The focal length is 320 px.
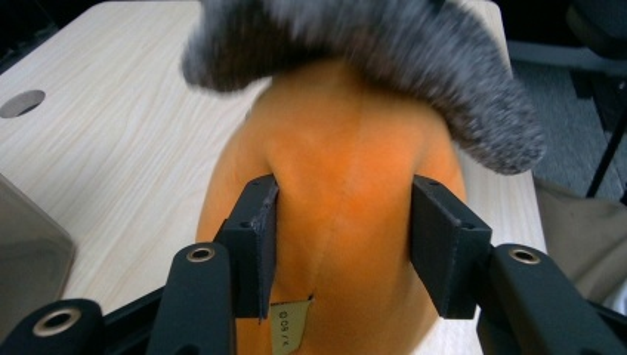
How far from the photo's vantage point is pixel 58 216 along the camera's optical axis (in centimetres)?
25.8

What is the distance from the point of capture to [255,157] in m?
0.097

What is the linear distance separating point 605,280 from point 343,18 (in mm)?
312

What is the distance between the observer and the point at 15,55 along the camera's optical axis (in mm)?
1939

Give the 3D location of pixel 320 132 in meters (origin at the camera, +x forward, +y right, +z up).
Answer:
(0.087, 0.002, 0.012)

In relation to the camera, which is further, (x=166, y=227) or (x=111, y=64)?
(x=111, y=64)

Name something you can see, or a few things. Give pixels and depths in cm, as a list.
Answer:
- orange toy (348,178): 8.3 cm
- small tag (286,327): 8.3 cm
- grey cloth (385,67): 10.3 cm

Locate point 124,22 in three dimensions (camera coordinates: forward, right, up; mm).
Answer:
(464, -275, 225)

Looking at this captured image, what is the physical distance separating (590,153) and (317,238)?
1294mm

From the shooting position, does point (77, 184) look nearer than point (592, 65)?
Yes

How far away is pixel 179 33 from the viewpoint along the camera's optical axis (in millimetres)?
425

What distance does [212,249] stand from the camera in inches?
2.66

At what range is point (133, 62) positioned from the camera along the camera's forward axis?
391 mm

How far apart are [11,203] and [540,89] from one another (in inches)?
59.28

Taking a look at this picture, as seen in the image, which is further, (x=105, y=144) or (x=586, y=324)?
(x=105, y=144)

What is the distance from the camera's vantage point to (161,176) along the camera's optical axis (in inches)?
10.68

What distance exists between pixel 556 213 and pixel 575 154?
945mm

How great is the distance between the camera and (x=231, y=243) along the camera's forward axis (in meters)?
0.069
